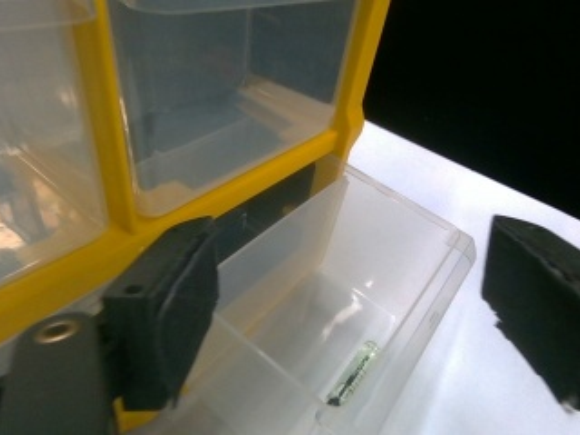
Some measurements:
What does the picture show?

A gripper is near a yellow-framed cabinet with clear drawers, one of which is pulled out with a small greenish object inside.

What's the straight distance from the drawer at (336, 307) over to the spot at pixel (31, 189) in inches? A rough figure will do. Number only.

8

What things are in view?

In view are clear plastic drawers, a yellow frame, a small greenish clear object, a white surface and dark gripper fingers.

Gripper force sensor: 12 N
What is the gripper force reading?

The gripper force reading is 12 N.

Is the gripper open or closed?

The gripper is open.

